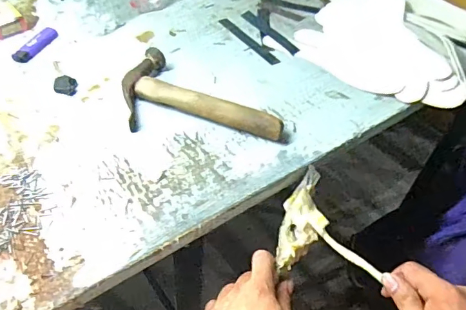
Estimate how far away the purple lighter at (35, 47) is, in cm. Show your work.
Edges: (15, 61), (54, 29)
Real size ≈ 7.1 cm
Size in the image = √((54 − 15)² + (61 − 29)²) = 50 px
Focal length ≈ 440 px
Distance = focal length × real size ÷ size in the image = 440 × 7.1 ÷ 50 = 62.5 cm
